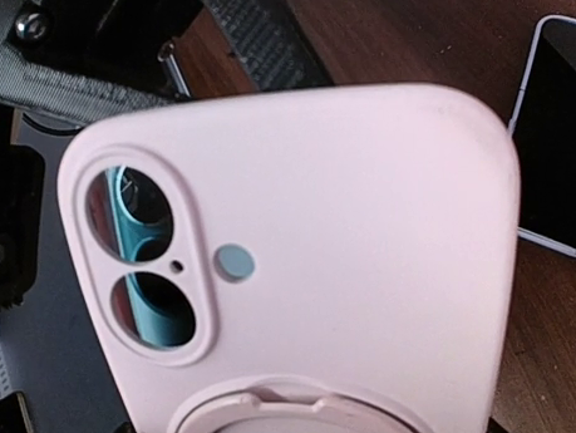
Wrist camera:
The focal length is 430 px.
- What's the length of the vector from the point at (177, 188) to the point at (516, 13)?
A: 61.1 centimetres B: 13.9 centimetres C: 29.1 centimetres
- C: 29.1 centimetres
- What's the length of the vector from the point at (205, 325) to the point at (216, 18)?
A: 5.1 centimetres B: 8.5 centimetres
- A: 5.1 centimetres
- What's the length of the vector from the point at (265, 13) to the point at (191, 324)?
A: 11.5 centimetres B: 1.1 centimetres C: 5.3 centimetres D: 2.4 centimetres
- C: 5.3 centimetres
- Give me the depth of the point at (304, 217).
A: 6.0 centimetres B: 11.8 centimetres
- A: 6.0 centimetres
- How far away does the point at (265, 13) sit from the point where this was shot?
A: 10.9 centimetres B: 18.7 centimetres C: 6.4 centimetres
- C: 6.4 centimetres
- Between the point at (177, 188) and the point at (516, 13), which is at greater depth?
A: the point at (177, 188) B: the point at (516, 13)
- B: the point at (516, 13)
- If I'm looking through this camera, how far away is the point at (216, 18)?
A: 0.7 centimetres B: 1.5 centimetres C: 6.5 centimetres D: 3.1 centimetres
- C: 6.5 centimetres
